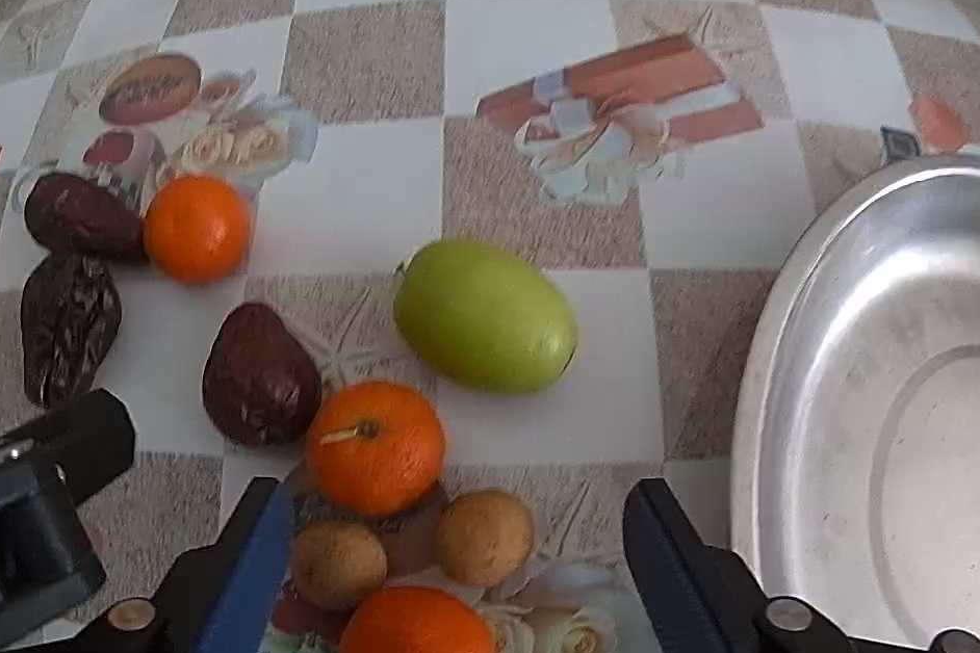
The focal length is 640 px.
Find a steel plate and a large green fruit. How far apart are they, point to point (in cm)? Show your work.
Steel plate: at (966, 425), depth: about 15.9 cm
Large green fruit: at (475, 312), depth: about 15.4 cm
Gap in the image plane: about 16.9 cm
Depth gap = 15.9 - 15.4 = 0.5 cm
Total distance = sqrt(gap in the image plane^2 + depth gap^2) = sqrt(16.9^2 + 0.5^2) = 16.9 cm
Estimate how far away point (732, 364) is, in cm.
17.6
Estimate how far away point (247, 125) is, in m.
0.223
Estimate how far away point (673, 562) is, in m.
0.091
